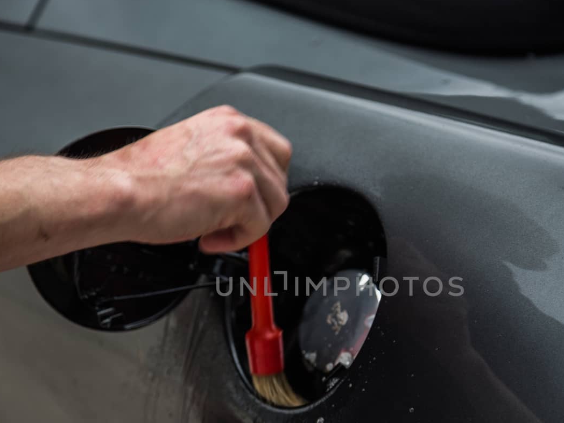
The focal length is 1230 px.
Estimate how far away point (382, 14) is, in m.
1.076
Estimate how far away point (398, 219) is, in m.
0.845
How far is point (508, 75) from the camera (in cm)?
105.6
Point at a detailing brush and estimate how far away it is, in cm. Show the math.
Location: (266, 334)
Edge pixels: (254, 243), (276, 405)
Apparent size = √((276 - 254)² + (405 - 243)²) = 163 px
Actual size ≈ 11.8 cm
Depth = focal length · actual size / apparent size = 1230 · 11.8 / 163 = 89.0 cm
